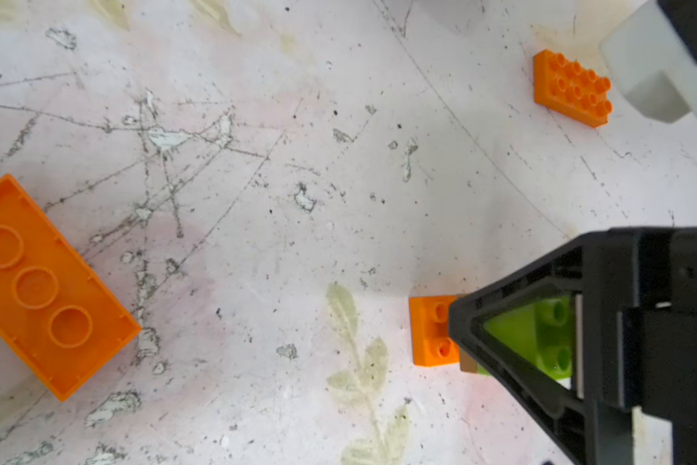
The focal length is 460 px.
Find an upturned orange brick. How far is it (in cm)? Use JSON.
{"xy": [27, 285], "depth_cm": 14.5}
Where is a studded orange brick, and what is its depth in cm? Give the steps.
Pixel: (574, 87)
Edges: (559, 112), (581, 66)
Apparent size = √((581 − 559)² + (112 − 66)²) = 51 px
Real size ≈ 3.3 cm
Distance = focal length × real size ÷ apparent size = 460 × 3.3 ÷ 51 = 29.8 cm
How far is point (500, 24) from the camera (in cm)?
29.2
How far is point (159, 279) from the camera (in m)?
0.176
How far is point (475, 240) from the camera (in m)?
0.257
